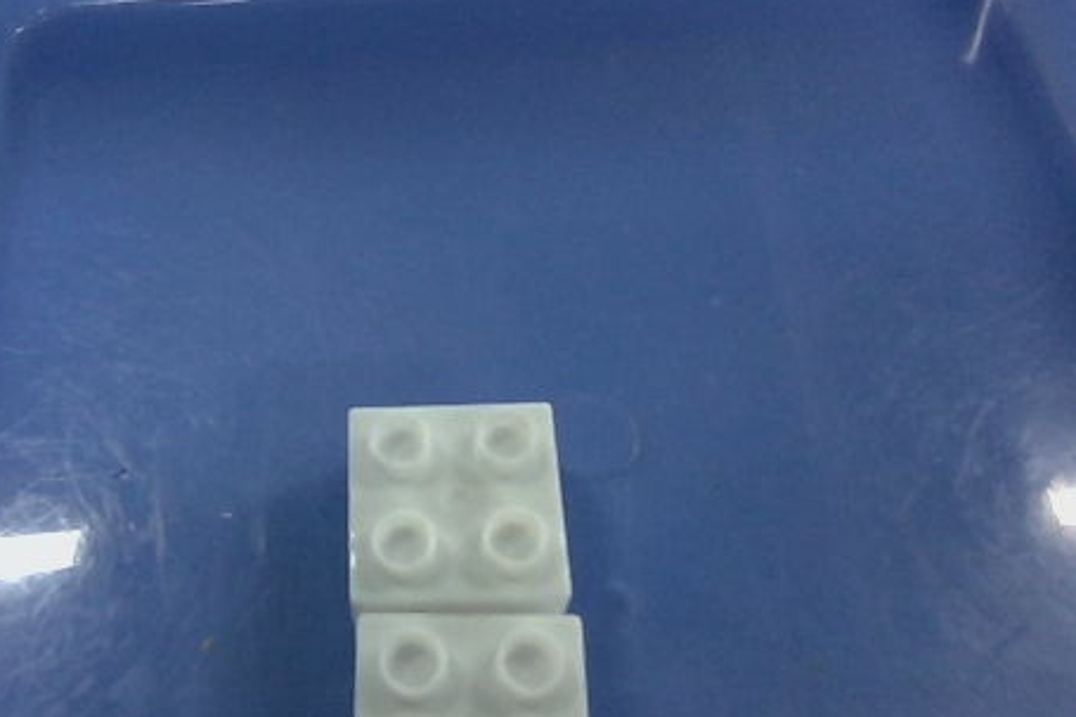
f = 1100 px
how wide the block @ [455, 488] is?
Around 3.1 cm
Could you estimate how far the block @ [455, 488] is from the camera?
Around 16.3 cm
